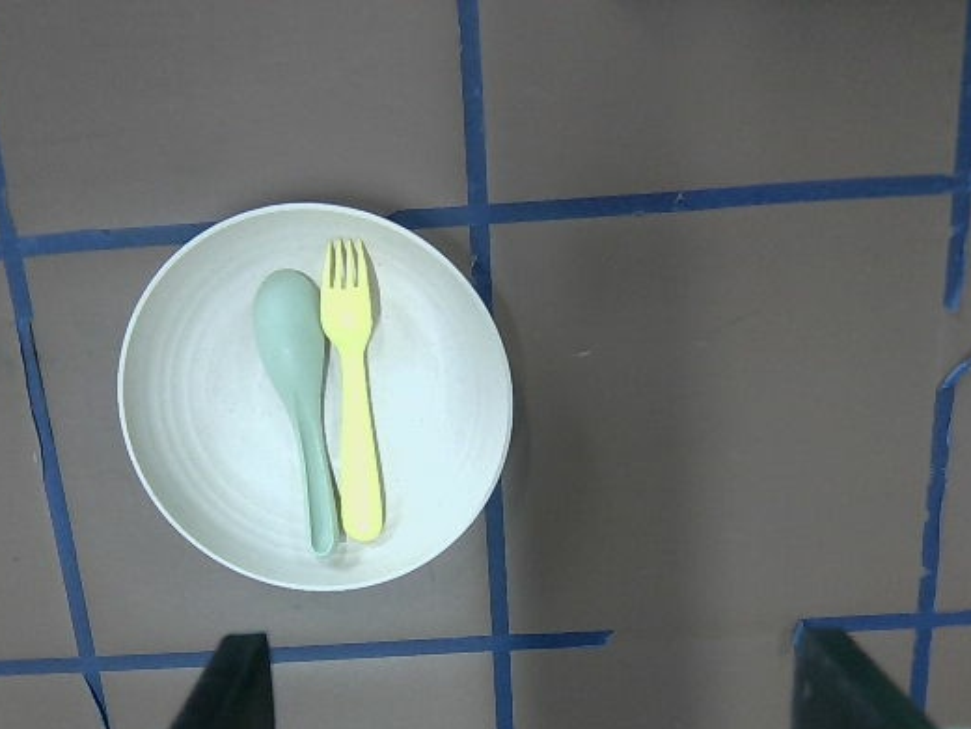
the plate width ... 197 mm.
the plate camera depth ... 460 mm.
